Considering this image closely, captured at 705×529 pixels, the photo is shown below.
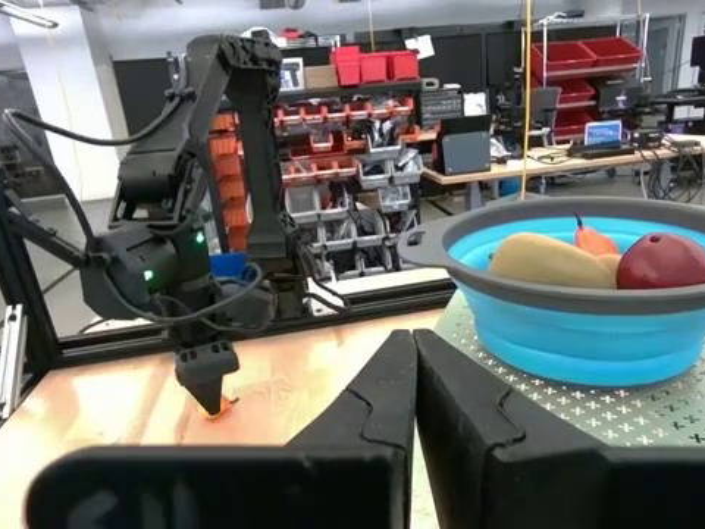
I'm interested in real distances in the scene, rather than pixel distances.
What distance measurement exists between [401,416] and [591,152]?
110.02 inches

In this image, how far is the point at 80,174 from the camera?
496.0 centimetres

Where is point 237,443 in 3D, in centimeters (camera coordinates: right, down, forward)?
(-12.1, 18.8, 50.2)

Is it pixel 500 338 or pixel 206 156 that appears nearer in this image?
pixel 500 338

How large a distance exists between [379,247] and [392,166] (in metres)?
0.414

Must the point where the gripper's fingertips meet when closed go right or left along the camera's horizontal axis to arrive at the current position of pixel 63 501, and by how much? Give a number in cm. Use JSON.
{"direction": "left", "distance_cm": 3.5}

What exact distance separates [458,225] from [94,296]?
1.015ft

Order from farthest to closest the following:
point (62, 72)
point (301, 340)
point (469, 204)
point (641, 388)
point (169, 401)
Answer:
point (62, 72)
point (469, 204)
point (301, 340)
point (169, 401)
point (641, 388)

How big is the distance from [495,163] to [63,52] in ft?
14.839

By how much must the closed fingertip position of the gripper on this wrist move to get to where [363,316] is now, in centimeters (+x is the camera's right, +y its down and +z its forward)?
(0.5, 6.2, 63.4)

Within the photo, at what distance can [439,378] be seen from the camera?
0.079 meters

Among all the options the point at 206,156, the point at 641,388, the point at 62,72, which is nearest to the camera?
the point at 641,388

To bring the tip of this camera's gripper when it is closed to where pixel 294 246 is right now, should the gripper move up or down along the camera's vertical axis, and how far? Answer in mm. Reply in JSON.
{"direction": "up", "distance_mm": 46}

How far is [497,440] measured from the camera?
59mm

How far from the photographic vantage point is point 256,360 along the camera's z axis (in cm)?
66.2

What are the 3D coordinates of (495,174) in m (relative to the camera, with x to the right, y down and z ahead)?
(0.683, -0.430, 2.248)

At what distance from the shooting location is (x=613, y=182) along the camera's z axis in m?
4.314

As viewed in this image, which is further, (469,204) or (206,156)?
(469,204)

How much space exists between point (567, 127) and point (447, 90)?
127.2 cm

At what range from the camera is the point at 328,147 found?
90.66 inches

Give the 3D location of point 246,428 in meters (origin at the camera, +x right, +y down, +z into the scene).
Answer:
(-0.117, 0.181, 0.525)

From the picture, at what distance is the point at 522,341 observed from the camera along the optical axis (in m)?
0.276

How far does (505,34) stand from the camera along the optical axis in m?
4.702

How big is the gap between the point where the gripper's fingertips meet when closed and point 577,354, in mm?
191

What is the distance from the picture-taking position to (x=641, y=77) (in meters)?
4.764

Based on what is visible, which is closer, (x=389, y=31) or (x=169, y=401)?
(x=169, y=401)

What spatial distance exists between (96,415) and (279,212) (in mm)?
344
